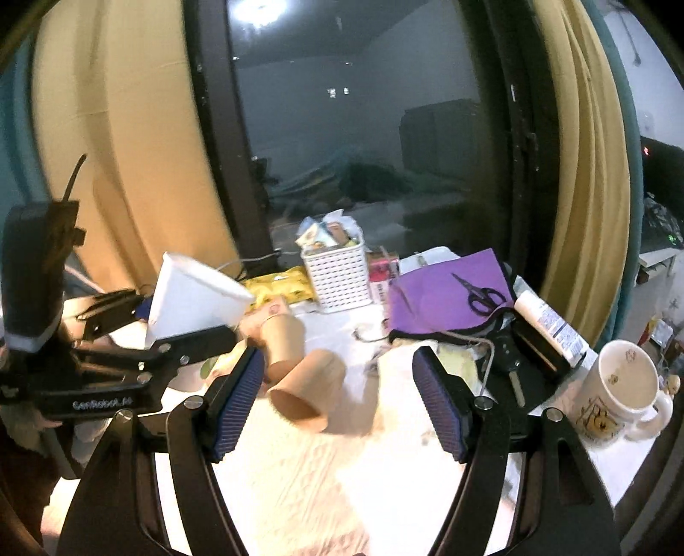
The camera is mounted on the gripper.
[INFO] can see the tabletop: Yes
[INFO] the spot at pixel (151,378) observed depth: 10.4 cm
